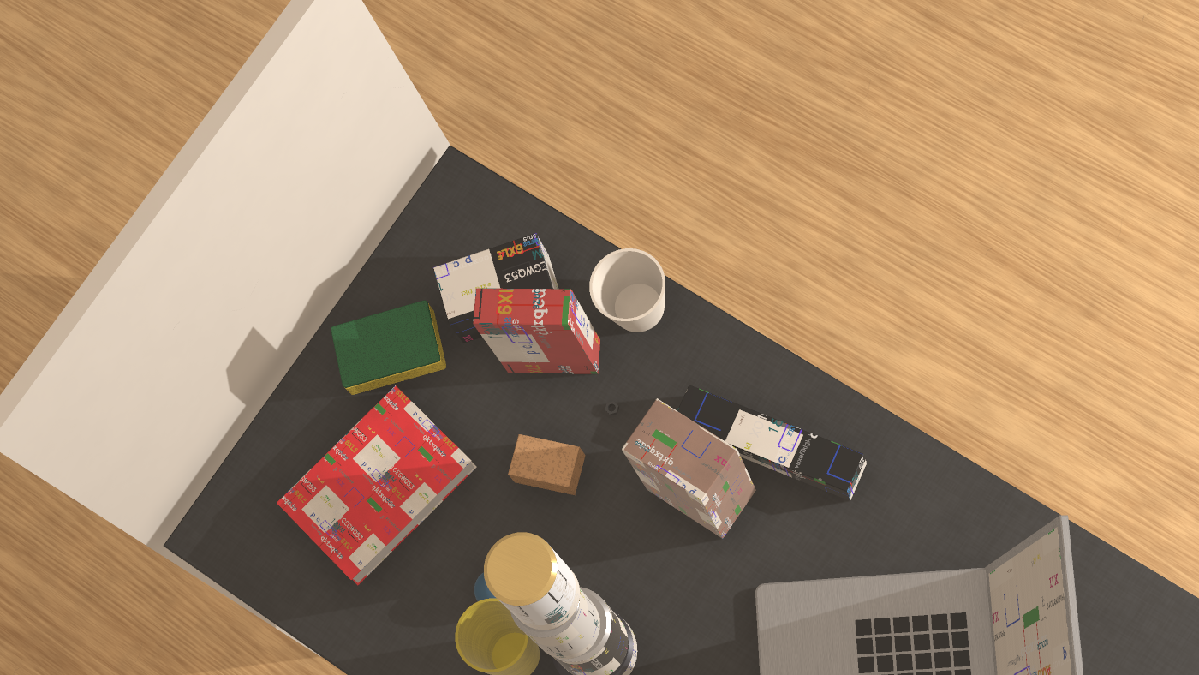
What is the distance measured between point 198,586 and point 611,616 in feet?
3.644

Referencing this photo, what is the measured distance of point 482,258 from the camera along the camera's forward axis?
260.6cm

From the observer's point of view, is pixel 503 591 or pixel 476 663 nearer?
pixel 503 591

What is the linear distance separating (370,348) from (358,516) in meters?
0.184

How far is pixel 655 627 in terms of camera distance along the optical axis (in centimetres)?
252.9

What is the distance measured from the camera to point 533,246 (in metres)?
2.601

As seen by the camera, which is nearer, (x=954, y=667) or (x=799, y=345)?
(x=954, y=667)

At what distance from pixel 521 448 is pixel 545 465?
0.033 meters

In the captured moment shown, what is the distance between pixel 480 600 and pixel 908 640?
429 millimetres

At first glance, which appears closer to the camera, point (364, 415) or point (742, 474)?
point (742, 474)

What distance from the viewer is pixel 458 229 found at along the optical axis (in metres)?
2.699

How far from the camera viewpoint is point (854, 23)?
3.445 m

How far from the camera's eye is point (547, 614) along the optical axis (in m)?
2.214

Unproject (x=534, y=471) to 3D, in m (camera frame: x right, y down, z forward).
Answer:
(-0.067, 0.139, 2.563)

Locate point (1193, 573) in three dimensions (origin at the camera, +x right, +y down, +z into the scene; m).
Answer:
(0.756, 0.300, 3.138)

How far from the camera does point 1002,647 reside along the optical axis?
242.2 centimetres

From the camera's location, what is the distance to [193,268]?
7.951 ft
